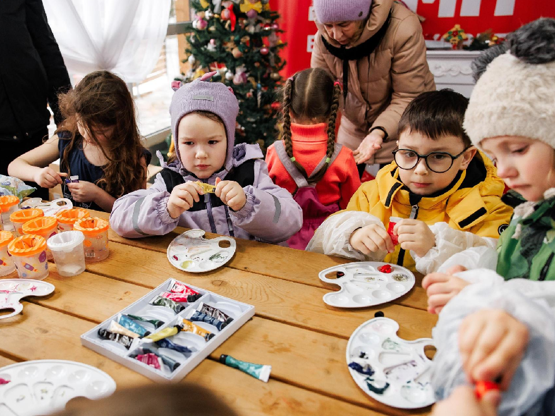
Can you tell how much farther the camera is from the black scarf at (x=356, y=52) than from the white paint palette at (x=365, y=283)?
Answer:
My estimate is 3.0 feet.
Can you tell how much farther the camera is from the lilac knit hat at (x=204, y=102) than from the plastic tray of paint tubes at (x=167, y=330)?
Answer:
My estimate is 1.6 feet.
Can you tell how much farther the camera is from the point at (x=344, y=230) than from the point at (x=554, y=266)?
Answer:
My estimate is 1.4 feet.
Can you tell how much farther the camera is from the point at (x=372, y=196) than from the point at (x=247, y=326)?
Answer:
My estimate is 1.5 feet.
Please estimate how far the plastic tray of paint tubes at (x=167, y=330) lies from the white paint palette at (x=365, y=283).
Answer:
About 1.5 feet.
Can you estimate how far the lilac knit hat at (x=204, y=102) is from the black scarf at (x=356, y=52)?
Answer:
Straight line: 2.8 feet.
